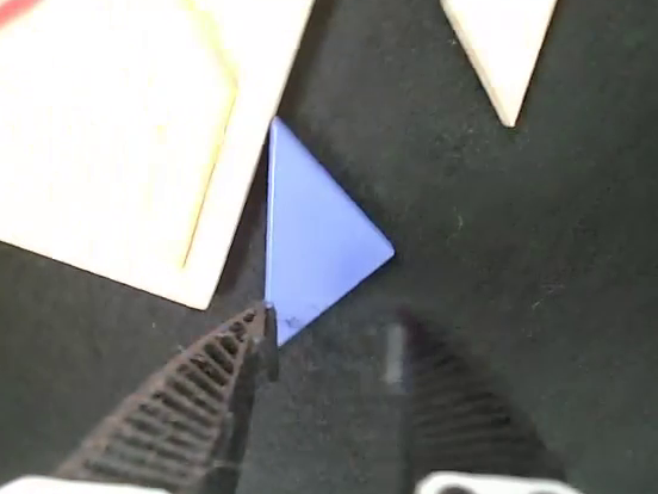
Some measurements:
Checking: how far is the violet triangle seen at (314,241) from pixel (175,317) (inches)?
~1.9 inches
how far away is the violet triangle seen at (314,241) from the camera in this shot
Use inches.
~5.9 inches
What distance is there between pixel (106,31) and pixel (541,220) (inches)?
~4.9 inches
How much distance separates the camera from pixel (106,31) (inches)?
~5.3 inches
